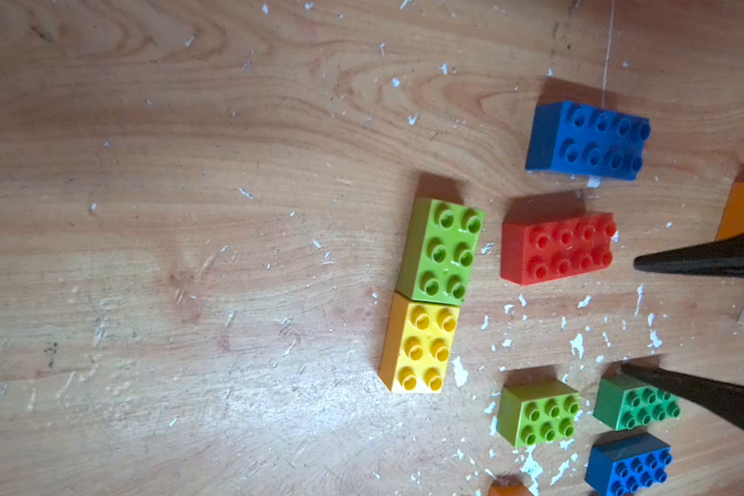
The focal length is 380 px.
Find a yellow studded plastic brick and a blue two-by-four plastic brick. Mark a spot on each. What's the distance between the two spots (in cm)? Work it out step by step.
Yellow studded plastic brick: pixel (420, 322), depth ~ 20.0 cm
Blue two-by-four plastic brick: pixel (586, 140), depth ~ 20.6 cm
Gap across the image ~ 12.9 cm
Depth gap = 20.6 - 20.0 = 0.6 cm
Total distance = sqrt(gap across the image**2 + depth gap**2) = sqrt(12.9**2 + 0.6**2) = 12.9 cm
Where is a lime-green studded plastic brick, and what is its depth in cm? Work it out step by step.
Pixel: (446, 225)
Opposite edges: (406, 245), (473, 260)
Span in pixels = sqrt((473 - 406)**2 + (260 - 245)**2) = 69 px
Physical span ~ 3.6 cm
Distance = focal length * physical span / span in pixels = 380 * 3.6 / 69 = 19.8 cm
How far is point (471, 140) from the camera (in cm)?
20.5
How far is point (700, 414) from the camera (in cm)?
35.0
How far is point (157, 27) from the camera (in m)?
0.148
